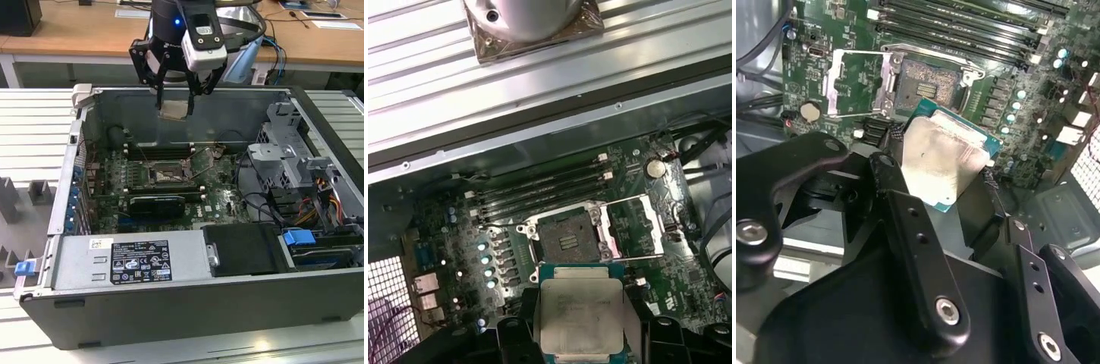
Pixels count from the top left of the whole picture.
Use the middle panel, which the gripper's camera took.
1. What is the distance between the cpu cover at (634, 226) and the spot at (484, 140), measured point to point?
about 203 millimeters
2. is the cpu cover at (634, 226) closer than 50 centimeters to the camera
yes
